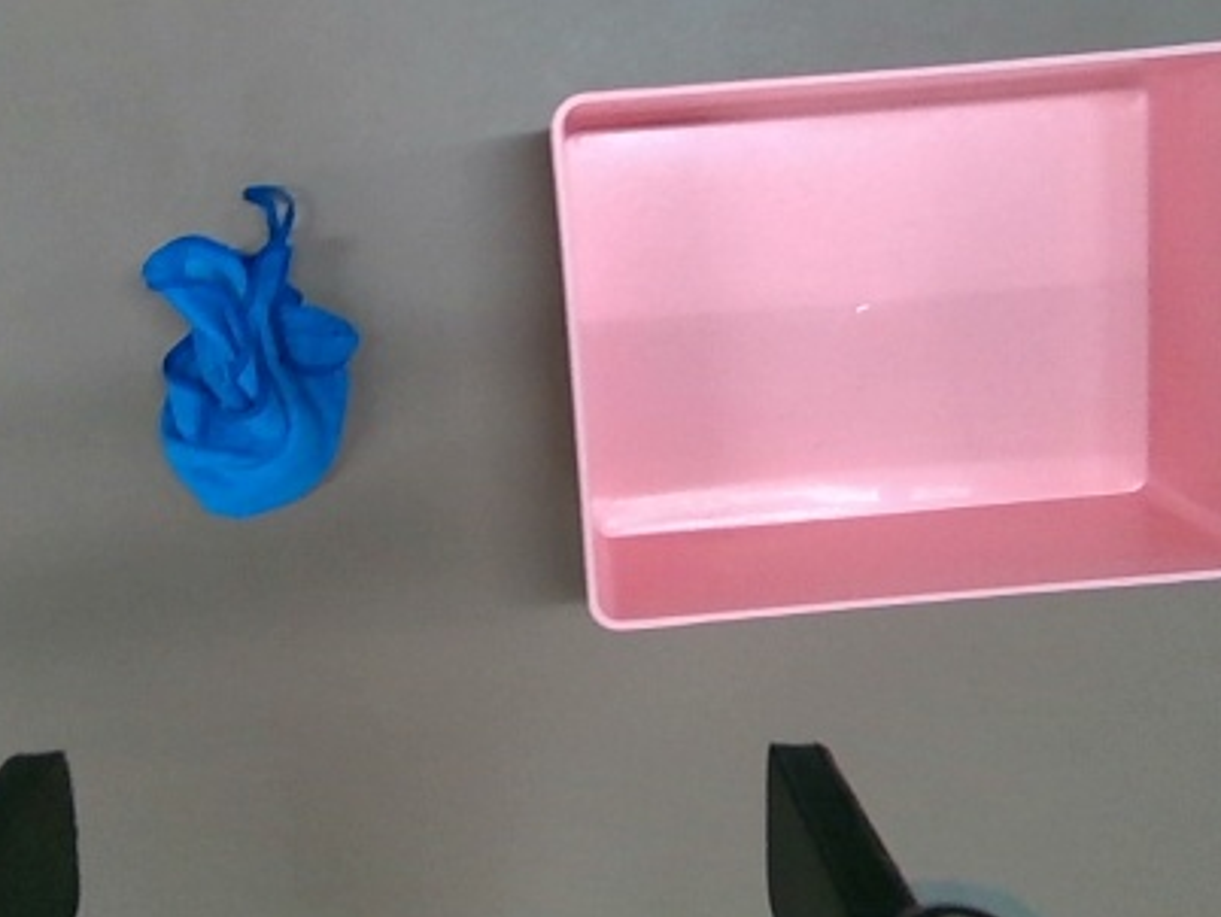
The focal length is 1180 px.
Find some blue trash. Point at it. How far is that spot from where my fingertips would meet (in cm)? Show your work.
Where the fingertips would meet: at (422, 769), depth ≈ 16.4 cm
Blue trash: at (253, 384), depth ≈ 56.8 cm
Ahead = object depth - fingertip depth = 56.8 - 16.4 = 40.4 cm
Right of the fingertips ≈ -10.8 cm
Down from the fingertips ≈ -3.9 cm
Total distance = √(ahead² + right² + down²) = √(40.4² + (-10.8)² + (-3.9)²) = 42.0 cm
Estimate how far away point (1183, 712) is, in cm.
64.4
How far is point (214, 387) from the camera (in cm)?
57.3
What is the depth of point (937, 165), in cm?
59.4
